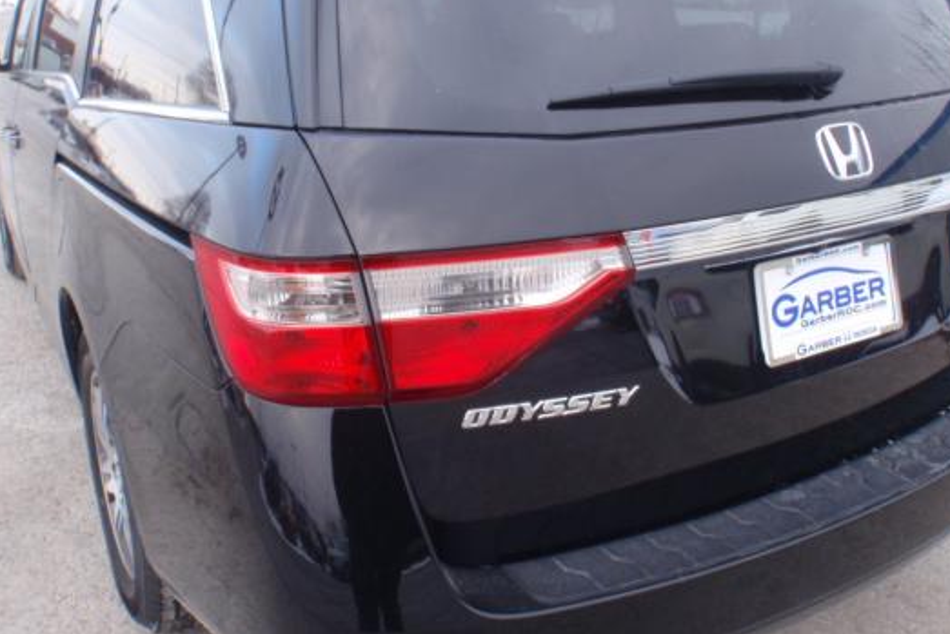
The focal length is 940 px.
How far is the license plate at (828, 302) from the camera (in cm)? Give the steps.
Endpoints: (758, 318), (898, 284)
Real span ≈ 22.8 cm
Apparent span = √((898 − 758)² + (318 − 284)²) = 144 px
Distance from the camera = focal length × real span ÷ apparent span = 940 × 22.8 ÷ 144 = 148.8 cm
